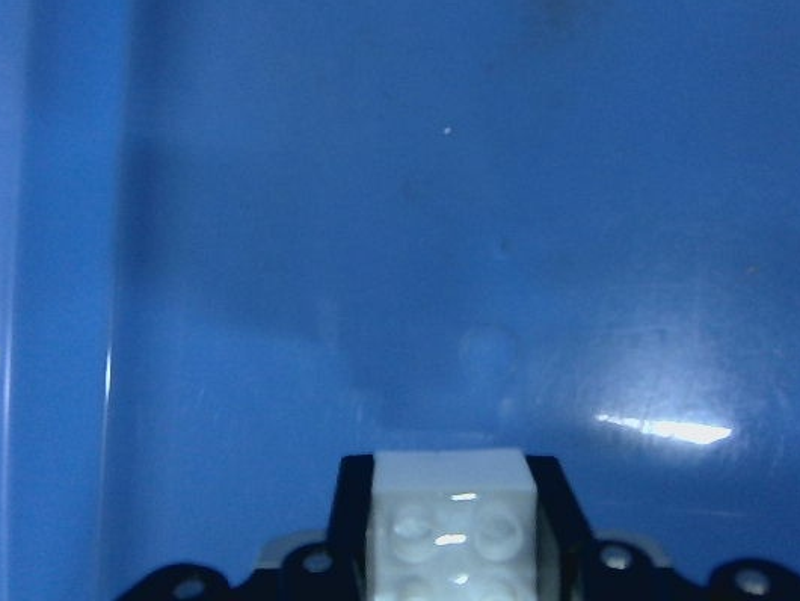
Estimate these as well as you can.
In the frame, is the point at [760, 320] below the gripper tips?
No.

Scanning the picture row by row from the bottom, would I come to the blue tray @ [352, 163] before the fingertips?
No.

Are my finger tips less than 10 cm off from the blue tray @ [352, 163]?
Yes.

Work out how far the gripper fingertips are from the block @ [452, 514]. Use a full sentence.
The gap from the gripper tips to the block @ [452, 514] is around 0.6 in.

